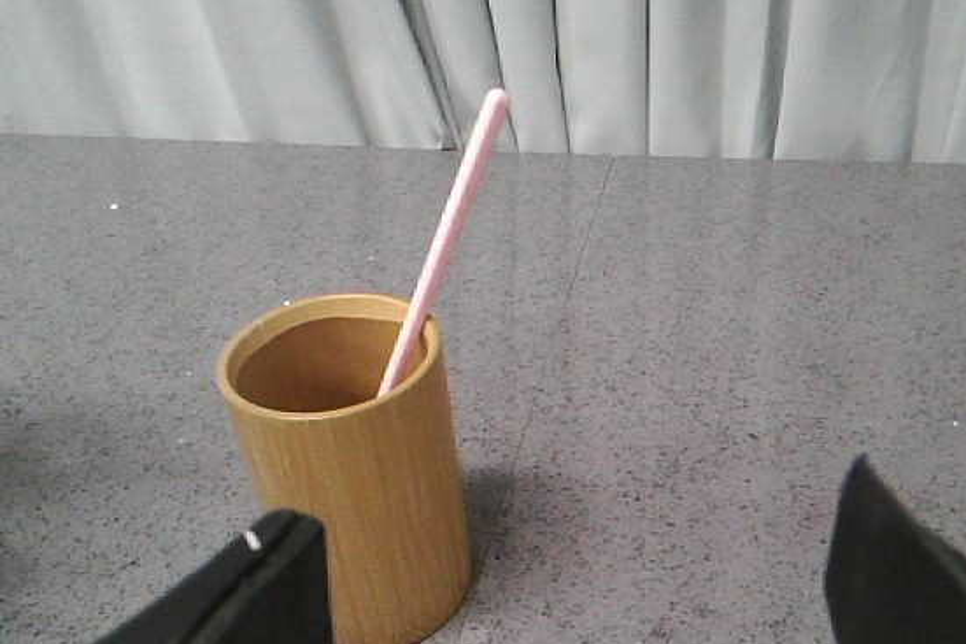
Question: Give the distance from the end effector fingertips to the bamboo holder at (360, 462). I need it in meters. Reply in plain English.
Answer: roughly 0.204 meters

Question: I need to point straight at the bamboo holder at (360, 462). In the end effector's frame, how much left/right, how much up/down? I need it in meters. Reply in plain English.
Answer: It's 0.073 meters to the left and 0.081 meters down.

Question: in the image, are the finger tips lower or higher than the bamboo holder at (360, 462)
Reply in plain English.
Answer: In the image, the finger tips appear lower than the bamboo holder at (360, 462).

